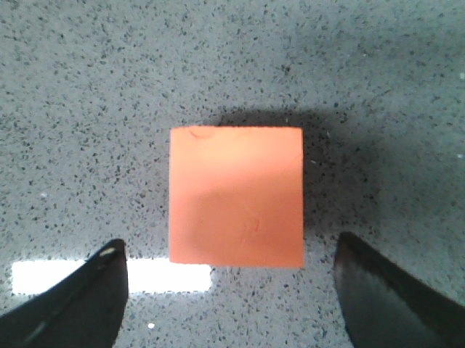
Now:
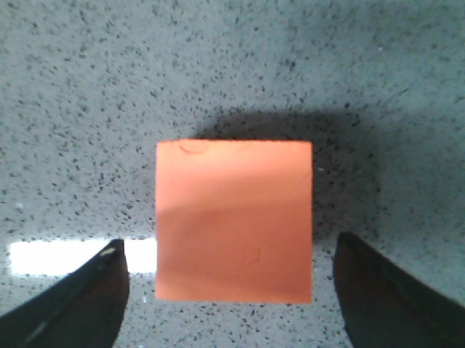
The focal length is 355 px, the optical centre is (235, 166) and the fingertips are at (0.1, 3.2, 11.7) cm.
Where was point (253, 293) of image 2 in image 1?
[253, 257]
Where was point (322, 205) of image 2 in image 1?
[315, 194]
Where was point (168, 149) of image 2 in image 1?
[180, 134]
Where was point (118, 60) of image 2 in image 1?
[134, 66]
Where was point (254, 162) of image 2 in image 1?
[252, 142]
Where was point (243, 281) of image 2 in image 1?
[244, 247]
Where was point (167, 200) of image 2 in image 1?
[179, 179]
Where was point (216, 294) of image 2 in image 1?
[221, 258]
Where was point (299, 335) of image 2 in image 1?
[296, 314]
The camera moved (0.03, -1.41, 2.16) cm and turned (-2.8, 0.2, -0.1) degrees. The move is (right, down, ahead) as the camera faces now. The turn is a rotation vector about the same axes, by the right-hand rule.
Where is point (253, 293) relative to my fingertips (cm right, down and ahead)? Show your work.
Match in image 1: (253, 257)
Lens distortion: small
Corrected for the turn = (253, 257) rotated by (2.8, -0.2, 0.1) degrees = (251, 239)
Disparity in y = 239 − 293 = -54 px
Pixels from centre = 239 − 166 = 73 px
Depth = (focal length × move down − pixels from centre × move ahead) / disparity = (355 × (-1.41) − 73 × 2.16) / (-54) = (-500.55 − 157.68) / (-54) = -658.23 / (-54) = 12.2 cm
Right of the camera = (x − centre x) × depth / focal length = (253 − 235) × 12.2 / 355 = 0.6 cm
Down from the camera = (y − centre y) × depth / focal length = (293 − 166) × 12.2 / 355 = 4.4 cm
From the fingertips = (right, down, depth) − fingertips = (0.6, 4.4, 12.2) − (0.1, 3.2, 11.7) = (0.5, 1.2, 0.5) cm
Between the fingers? maybe
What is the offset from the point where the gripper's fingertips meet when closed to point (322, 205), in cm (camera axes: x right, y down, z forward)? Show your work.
Match in image 1: (315, 194)
Lens distortion: small
Corrected for the turn = (315, 194) rotated by (2.8, -0.2, 0.1) degrees = (313, 177)
Disparity in y = 177 − 205 = -28 px
Pixels from centre = 177 − 166 = 11 px
Depth = (focal length × move down − pixels from centre × move ahead) / disparity = (355 × (-1.41) − 11 × 2.16) / (-28) = (-500.55 − 23.76) / (-28) = -524.31 / (-28) = 18.7 cm
Right of the camera = (x − centre x) × depth / focal length = (322 − 235) × 18.7 / 355 = 4.6 cm
Down from the camera = (y − centre y) × depth / focal length = (205 − 166) × 18.7 / 355 = 2.1 cm
From the fingertips = (right, down, depth) − fingertips = (4.6, 2.1, 18.7) − (0.1, 3.2, 11.7) = (4.5, -1.1, 7.0) cm
Between the fingers? no
